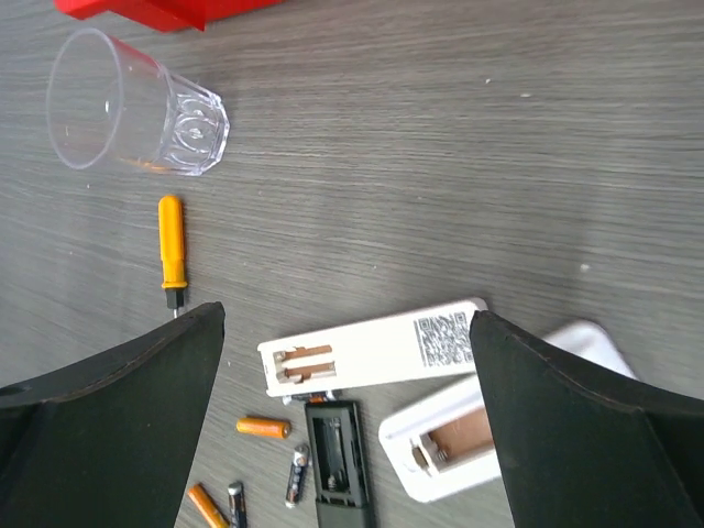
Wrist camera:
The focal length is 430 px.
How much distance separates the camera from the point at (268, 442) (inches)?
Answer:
About 12.1 in.
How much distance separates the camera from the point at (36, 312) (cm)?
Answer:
About 47.2 cm.
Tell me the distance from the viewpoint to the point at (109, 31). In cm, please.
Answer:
About 38.9 cm.
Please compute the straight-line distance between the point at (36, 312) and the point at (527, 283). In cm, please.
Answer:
About 50.9 cm.
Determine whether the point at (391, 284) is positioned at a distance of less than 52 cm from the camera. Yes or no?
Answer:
Yes.
